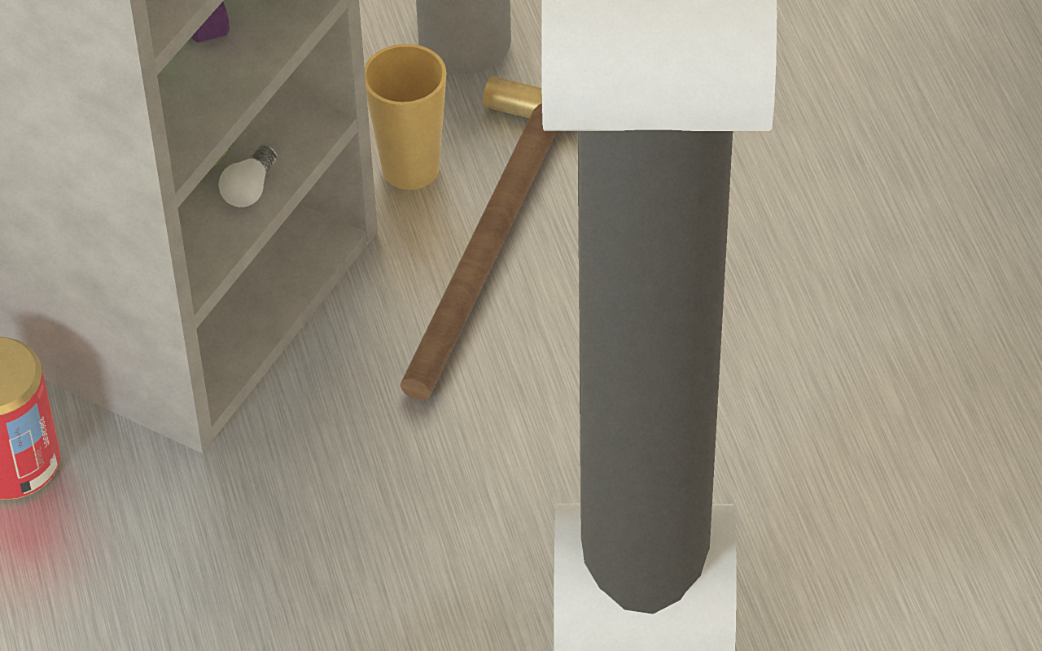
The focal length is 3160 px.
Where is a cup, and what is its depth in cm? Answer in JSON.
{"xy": [407, 112], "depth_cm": 246.3}
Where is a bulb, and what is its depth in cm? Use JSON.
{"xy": [247, 177], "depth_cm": 231.9}
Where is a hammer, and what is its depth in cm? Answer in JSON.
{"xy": [483, 235], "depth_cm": 248.1}
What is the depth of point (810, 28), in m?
2.653
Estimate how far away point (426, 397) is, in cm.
240.3
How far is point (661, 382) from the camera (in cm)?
183.4
